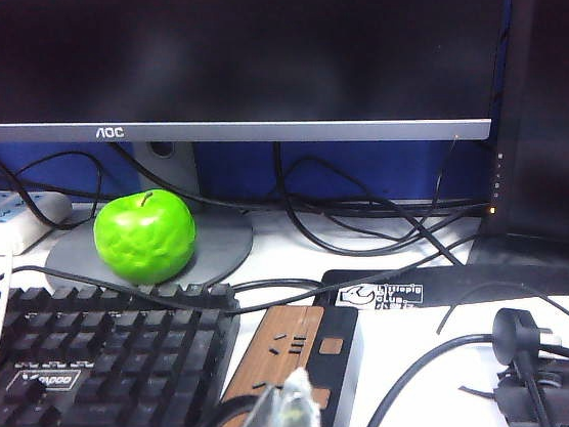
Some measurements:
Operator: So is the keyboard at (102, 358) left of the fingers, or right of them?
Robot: Going by the photo, left.
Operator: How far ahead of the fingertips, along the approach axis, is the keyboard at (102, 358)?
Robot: Estimated 5.3 inches.
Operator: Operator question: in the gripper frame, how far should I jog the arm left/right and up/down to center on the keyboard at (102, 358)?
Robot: Move the gripper 5.2 inches left and 6.0 inches down.
